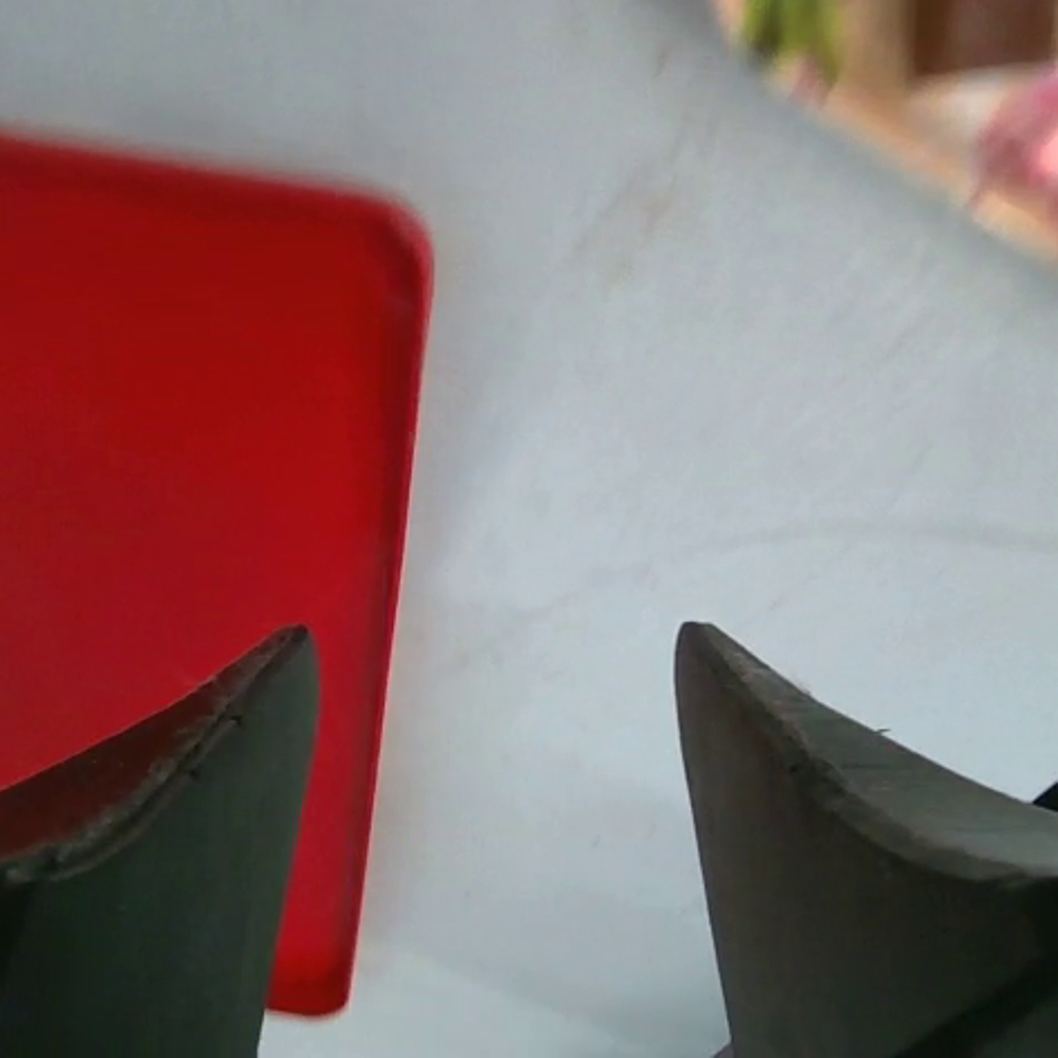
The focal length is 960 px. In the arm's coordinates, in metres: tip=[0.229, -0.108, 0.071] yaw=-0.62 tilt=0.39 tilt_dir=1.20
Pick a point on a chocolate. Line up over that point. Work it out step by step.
Chocolate: at (983, 34)
Spot straight below the gripper: (522, 458)
Error right in the image ≈ 0.071 m
Error up in the image ≈ 0.083 m
Image right, in the arm's axes = (cos(yaw), sin(yaw)) = (cos(-0.62), sin(-0.62)) = (0.814, -0.581)
Image up, in the arm's axes = (-sin(yaw), cos(yaw)) = (0.581, 0.814)
Move = error right * image right + error up * image up = 0.071 * (0.814, -0.581) + 0.083 * (0.581, 0.814) = (0.106, 0.026) m
New position = tip + move = (0.229, -0.108) + (0.106, 0.026) = (0.335, -0.082) m
Length of the move = sqrt(0.106^2 + 0.026^2) = 0.109 m
Already lined up (within 0.02 m)? 0.109 >= 0.02, so no
